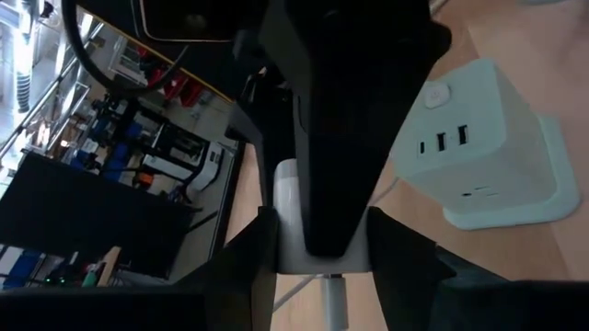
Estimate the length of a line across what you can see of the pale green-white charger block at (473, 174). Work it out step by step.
Physical span ~ 8.3 cm
Opposite edges: (442, 208), (532, 111)
Span in the image = sqrt((532 - 442)**2 + (208 - 111)**2) = 132 px
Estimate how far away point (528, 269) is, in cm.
18.7
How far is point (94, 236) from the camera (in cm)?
285.2
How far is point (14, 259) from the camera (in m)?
2.759
